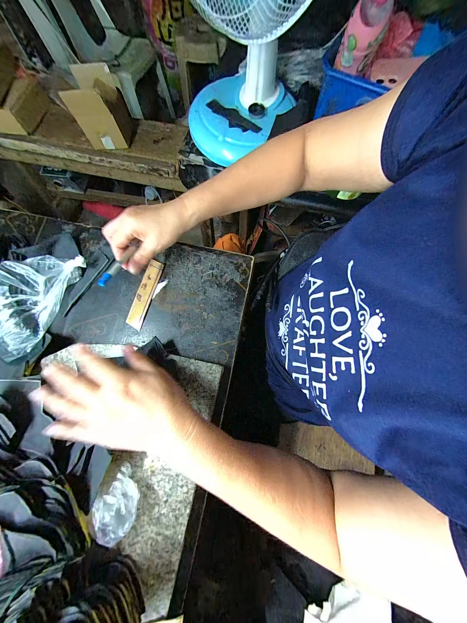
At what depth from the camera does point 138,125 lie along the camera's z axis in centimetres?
80.5

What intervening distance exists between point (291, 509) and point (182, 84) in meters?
2.076

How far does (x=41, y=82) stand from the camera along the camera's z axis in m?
1.182

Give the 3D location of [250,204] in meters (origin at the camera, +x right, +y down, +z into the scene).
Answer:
(0.027, -0.173, 0.324)

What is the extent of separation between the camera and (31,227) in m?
0.371

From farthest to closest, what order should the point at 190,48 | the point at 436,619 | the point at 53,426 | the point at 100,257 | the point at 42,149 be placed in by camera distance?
the point at 190,48 → the point at 42,149 → the point at 100,257 → the point at 53,426 → the point at 436,619

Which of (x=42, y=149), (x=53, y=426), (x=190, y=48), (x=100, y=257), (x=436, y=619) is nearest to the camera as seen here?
(x=436, y=619)

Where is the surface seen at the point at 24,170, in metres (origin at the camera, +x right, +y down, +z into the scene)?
(-1.061, -0.715, 1.017)

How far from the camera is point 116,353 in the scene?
288 mm

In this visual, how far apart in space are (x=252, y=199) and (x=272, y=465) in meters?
0.362

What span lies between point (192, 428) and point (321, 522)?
16.3 centimetres

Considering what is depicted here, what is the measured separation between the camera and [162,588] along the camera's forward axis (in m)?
0.219

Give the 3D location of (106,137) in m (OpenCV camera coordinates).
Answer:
(-0.464, -0.637, 0.734)

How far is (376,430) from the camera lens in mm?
179

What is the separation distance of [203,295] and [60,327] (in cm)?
23.1

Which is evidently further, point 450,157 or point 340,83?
point 340,83

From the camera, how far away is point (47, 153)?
0.835 m

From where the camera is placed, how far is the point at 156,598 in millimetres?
217

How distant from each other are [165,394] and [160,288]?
0.598 feet

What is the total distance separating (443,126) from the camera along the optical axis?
151 mm

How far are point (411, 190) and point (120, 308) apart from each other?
384mm

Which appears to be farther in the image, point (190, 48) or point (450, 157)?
point (190, 48)

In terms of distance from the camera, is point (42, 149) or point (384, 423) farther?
point (42, 149)
